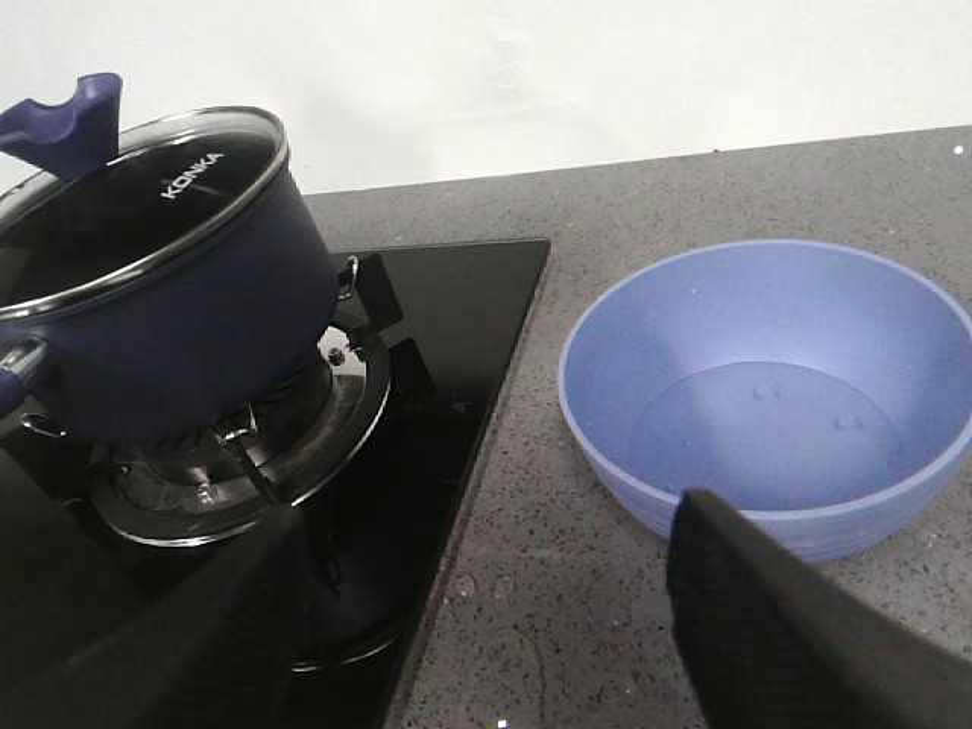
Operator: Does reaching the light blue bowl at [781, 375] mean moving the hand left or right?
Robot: right
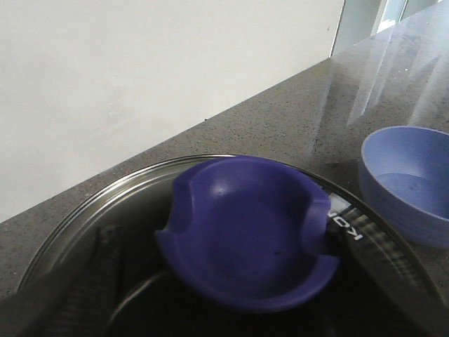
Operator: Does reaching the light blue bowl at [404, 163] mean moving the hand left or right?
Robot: right
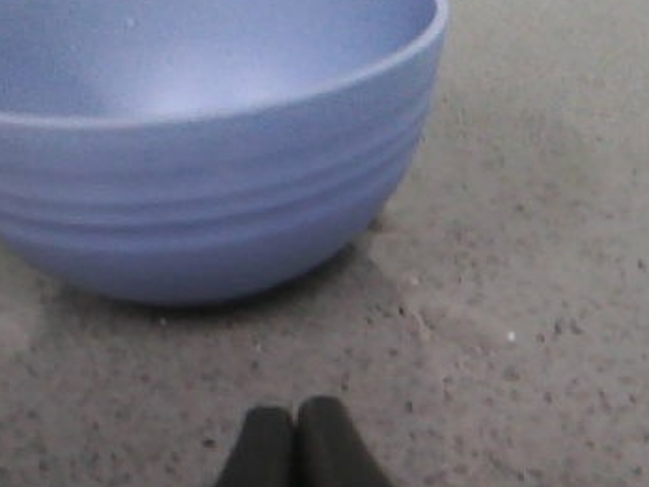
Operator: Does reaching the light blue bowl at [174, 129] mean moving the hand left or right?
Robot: left
